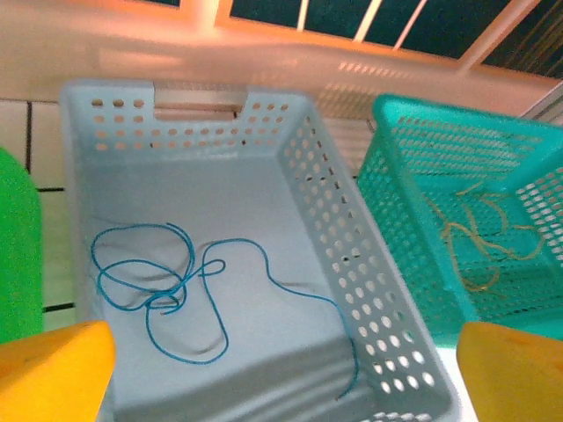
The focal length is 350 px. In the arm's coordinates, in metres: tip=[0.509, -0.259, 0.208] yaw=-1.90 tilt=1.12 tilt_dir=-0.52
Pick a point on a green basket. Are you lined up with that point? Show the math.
Green basket: pixel (20, 210)
Spot straight below the gripper: (180, 412)
Gap right in the picture ≈ -0.109 m
Gap up in the picture ≈ 0.078 m
Picture right, in the arm's axes = (cos(yaw), sin(yaw)) = (cos(-1.90), sin(-1.90)) = (-0.323, -0.946)
Picture up, in the arm's axes = (-sin(yaw), cos(yaw)) = (0.946, -0.323)
Move = gap right × picture right + gap up × picture up = -0.109 × (-0.323, -0.946) + 0.078 × (0.946, -0.323) = (0.109, 0.078) m
New position = tip + move = (0.509, -0.259) + (0.109, 0.078) = (0.618, -0.181) m
Length of the move = √(0.109² + 0.078²) = 0.134 m
Lined up (within 0.02 m)? 0.134 ≥ 0.02, so no
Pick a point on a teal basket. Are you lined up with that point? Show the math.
Teal basket: pixel (433, 151)
Spot straight below the gripper: (180, 412)
Gap right in the picture ≈ 0.243 m
Gap up in the picture ≈ 0.279 m
Picture right, in the arm's axes = (cos(yaw), sin(yaw)) = (cos(-1.90), sin(-1.90)) = (-0.323, -0.946)
Picture up, in the arm's axes = (-sin(yaw), cos(yaw)) = (0.946, -0.323)
Move = gap right × picture right + gap up × picture up = 0.243 × (-0.323, -0.946) + 0.279 × (0.946, -0.323) = (0.185, -0.320) m
New position = tip + move = (0.509, -0.259) + (0.185, -0.320) = (0.694, -0.579) m
Length of the move = √(0.185² + (-0.320)²) = 0.370 m
Lined up (within 0.02 m)? 0.370 ≥ 0.02, so no
